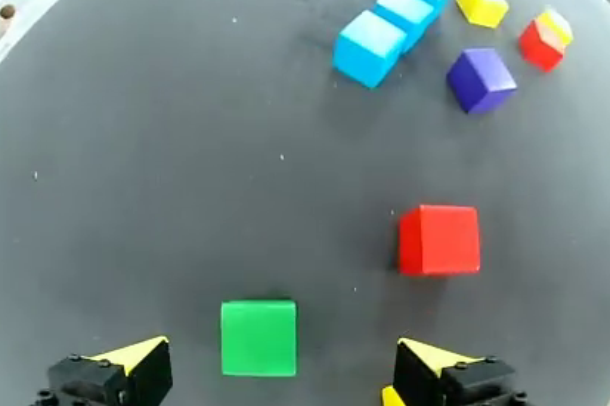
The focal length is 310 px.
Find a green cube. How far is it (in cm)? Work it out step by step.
Location: (257, 338)
Edges: (220, 338), (297, 338)
Size in the image = 297 − 220 = 77 px
Real size ≈ 3.1 cm
Depth = focal length × real size / size in the image = 310 × 3.1 / 77 = 12.5 cm
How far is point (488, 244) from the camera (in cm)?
15.0
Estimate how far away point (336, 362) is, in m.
0.143
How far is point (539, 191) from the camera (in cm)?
15.4
